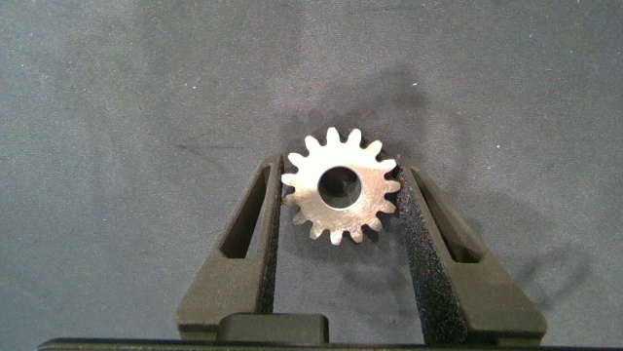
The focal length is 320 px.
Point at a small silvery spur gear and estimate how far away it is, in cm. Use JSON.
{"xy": [341, 184], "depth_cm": 12.7}
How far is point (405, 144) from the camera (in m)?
0.129
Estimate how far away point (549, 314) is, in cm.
14.2
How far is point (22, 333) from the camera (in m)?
0.156
